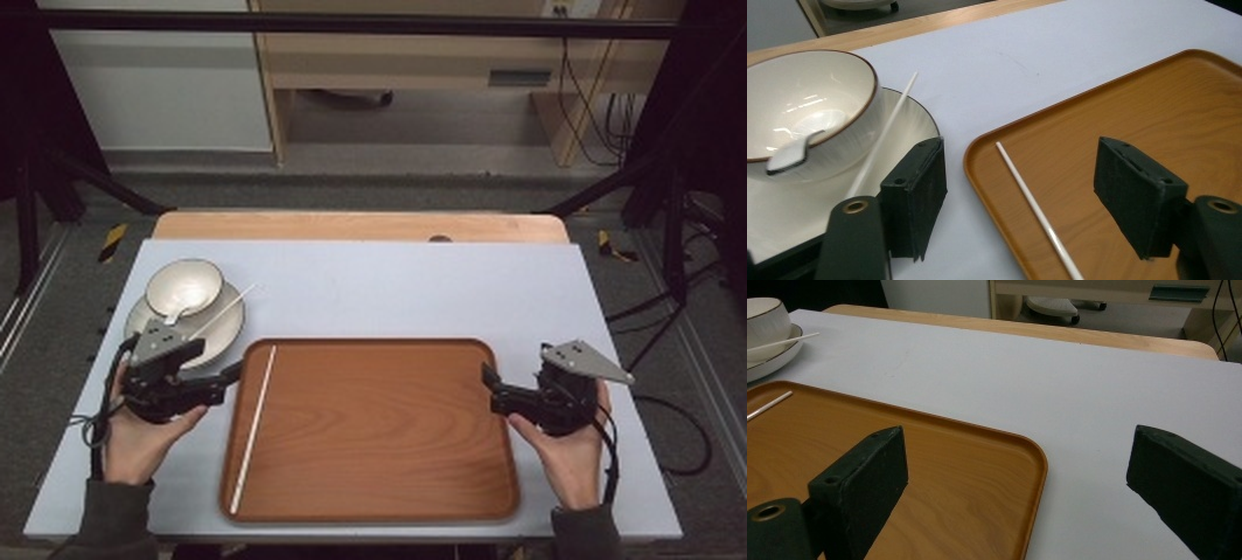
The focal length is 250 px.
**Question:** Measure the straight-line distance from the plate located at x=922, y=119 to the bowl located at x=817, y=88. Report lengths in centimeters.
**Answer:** approximately 9.1 cm

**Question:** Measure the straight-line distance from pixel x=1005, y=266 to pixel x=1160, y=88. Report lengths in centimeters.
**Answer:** approximately 28.0 cm

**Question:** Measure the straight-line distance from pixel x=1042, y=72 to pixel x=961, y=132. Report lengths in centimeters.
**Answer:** approximately 13.9 cm

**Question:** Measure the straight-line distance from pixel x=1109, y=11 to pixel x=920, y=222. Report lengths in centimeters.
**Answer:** approximately 49.6 cm

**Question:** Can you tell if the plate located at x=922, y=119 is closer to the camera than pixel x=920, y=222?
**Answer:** no

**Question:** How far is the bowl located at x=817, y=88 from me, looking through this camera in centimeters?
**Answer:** approximately 21.5 cm

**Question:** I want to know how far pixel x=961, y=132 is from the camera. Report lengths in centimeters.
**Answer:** approximately 25.4 cm

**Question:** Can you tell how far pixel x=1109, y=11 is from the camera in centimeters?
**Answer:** approximately 44.0 cm

